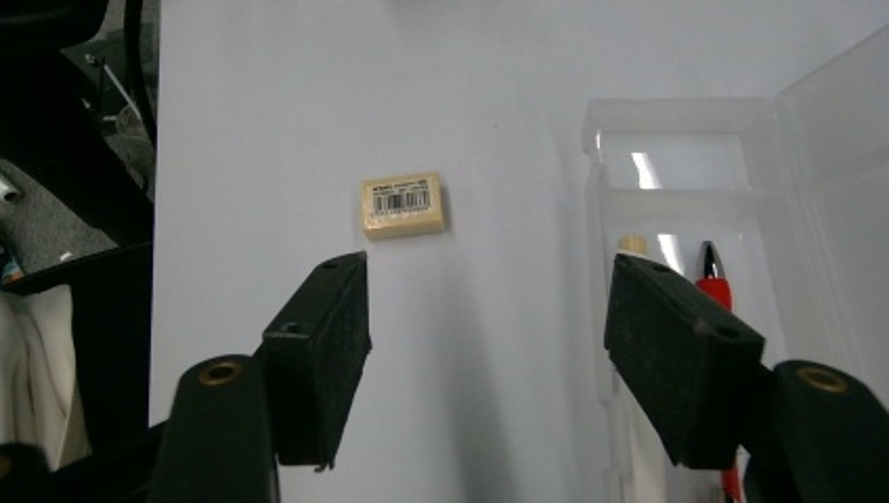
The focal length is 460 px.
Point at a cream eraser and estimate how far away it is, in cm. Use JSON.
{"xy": [403, 210], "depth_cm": 18.3}
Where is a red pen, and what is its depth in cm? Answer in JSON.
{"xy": [713, 271], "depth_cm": 16.7}
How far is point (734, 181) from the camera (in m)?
0.188
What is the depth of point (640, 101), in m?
0.191
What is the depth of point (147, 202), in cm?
46.2
